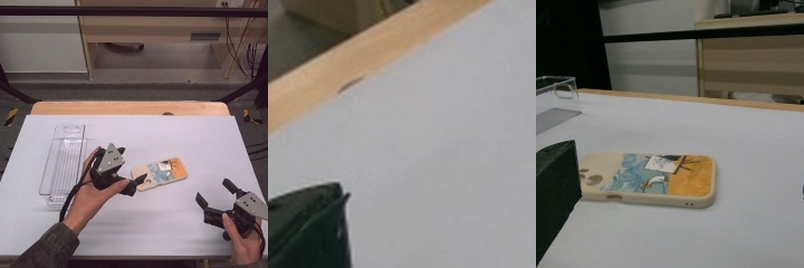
Is point (x=347, y=154) nearer than 900 mm to the camera or not? (yes/no) -> yes
which one closer to camera, point (x=397, y=9) or point (x=357, y=135)? -> point (x=357, y=135)
Compared with point (x=529, y=205), is point (x=347, y=1) farther from the camera? (yes/no) -> yes
What's the z-distance of point (x=317, y=170) from the camera? Answer in mm. -> 370
